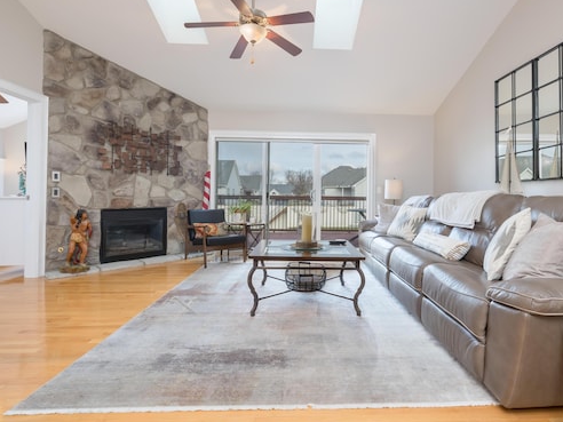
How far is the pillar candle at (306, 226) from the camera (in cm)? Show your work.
Edge pixels: (307, 213), (306, 243)
Actual size ≈ 27.2 cm
Size in the image = sqrt((307 - 306)^2 + (243 - 213)^2) = 30 px
Focal length ≈ 330 px
Distance = focal length * actual size / size in the image = 330 * 27.2 / 30 = 299.2 cm
